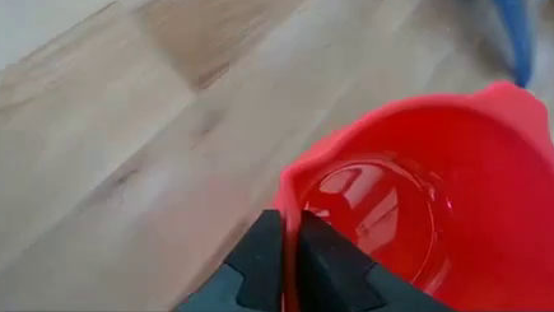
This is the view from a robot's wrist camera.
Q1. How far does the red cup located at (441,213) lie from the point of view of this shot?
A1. 14.2 cm.

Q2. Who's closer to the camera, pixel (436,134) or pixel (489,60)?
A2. Pixel (436,134).

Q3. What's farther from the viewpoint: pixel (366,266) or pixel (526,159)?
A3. Pixel (526,159).

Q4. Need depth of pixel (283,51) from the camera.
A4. 18.2 cm.

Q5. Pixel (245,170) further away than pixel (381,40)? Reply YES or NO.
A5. NO.

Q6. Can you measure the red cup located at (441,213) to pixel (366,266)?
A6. 7.8 cm.

